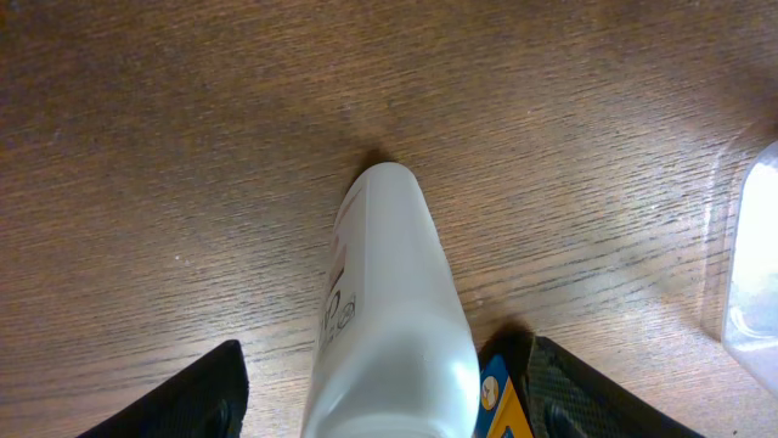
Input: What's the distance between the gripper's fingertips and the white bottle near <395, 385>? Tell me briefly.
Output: The gap from the gripper tips to the white bottle near <395, 385> is around 0.032 meters.
